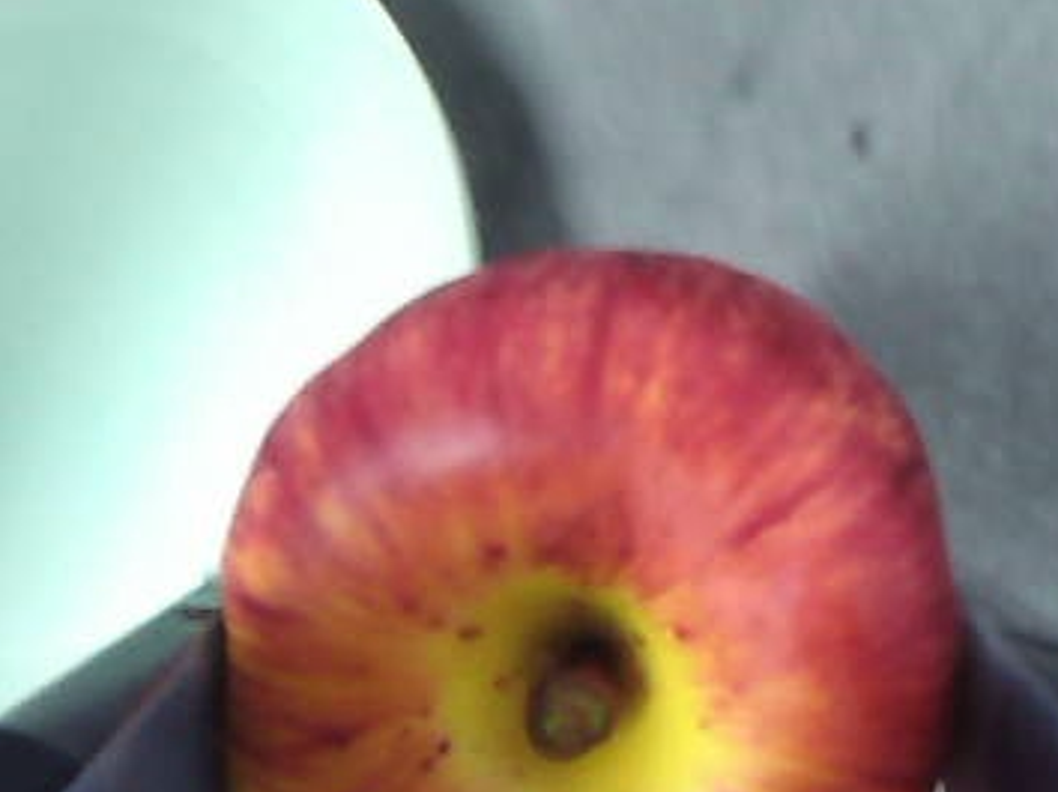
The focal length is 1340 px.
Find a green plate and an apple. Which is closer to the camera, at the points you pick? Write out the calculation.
Green plate: at (28, 150), depth ≈ 27.9 cm
Apple: at (593, 617), depth ≈ 11.2 cm
Depths: 11.2 < 27.9
Closer: apple
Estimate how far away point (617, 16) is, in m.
0.263
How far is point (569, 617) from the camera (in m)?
0.112
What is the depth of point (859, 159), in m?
0.249
